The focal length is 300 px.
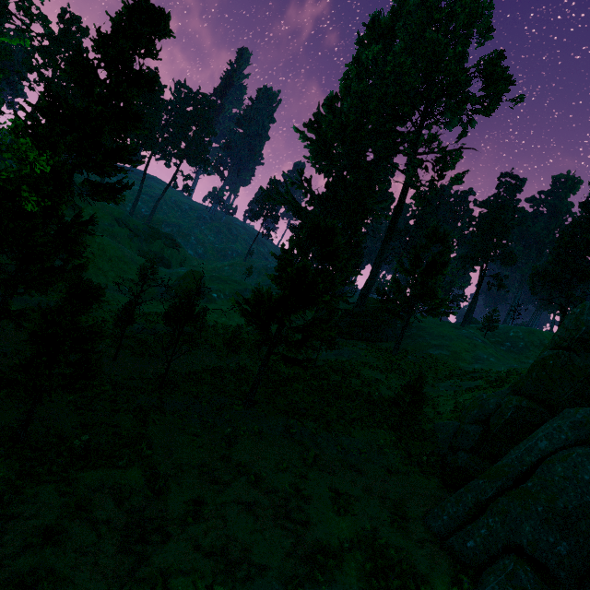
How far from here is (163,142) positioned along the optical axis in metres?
70.0

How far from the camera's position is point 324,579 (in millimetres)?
8078

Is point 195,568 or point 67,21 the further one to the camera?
point 67,21

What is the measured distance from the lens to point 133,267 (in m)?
49.3

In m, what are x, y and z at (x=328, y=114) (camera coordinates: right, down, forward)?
(5.92, -31.71, 51.91)

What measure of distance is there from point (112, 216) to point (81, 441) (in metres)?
60.9

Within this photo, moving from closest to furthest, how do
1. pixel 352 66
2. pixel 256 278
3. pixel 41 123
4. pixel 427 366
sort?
1. pixel 41 123
2. pixel 427 366
3. pixel 352 66
4. pixel 256 278

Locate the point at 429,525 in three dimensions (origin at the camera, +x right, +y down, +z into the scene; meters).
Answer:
(5.02, 8.60, 11.03)

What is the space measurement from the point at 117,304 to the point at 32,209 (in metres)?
24.6

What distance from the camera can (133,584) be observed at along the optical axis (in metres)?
6.95

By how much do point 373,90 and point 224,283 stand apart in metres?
41.7

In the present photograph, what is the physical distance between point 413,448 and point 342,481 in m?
5.50

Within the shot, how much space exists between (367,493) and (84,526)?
9745mm

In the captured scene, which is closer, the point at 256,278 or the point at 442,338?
the point at 442,338

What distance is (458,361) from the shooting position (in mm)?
36500

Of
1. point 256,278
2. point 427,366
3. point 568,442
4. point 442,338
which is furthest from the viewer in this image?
point 256,278

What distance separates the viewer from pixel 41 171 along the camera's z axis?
17.5 m

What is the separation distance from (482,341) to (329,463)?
4065cm

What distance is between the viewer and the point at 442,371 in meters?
32.9

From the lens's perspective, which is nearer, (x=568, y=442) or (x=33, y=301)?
(x=568, y=442)

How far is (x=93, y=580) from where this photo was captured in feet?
22.7

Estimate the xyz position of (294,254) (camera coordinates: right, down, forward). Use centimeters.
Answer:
(-8, -678, 4984)

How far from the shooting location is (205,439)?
45.0 ft
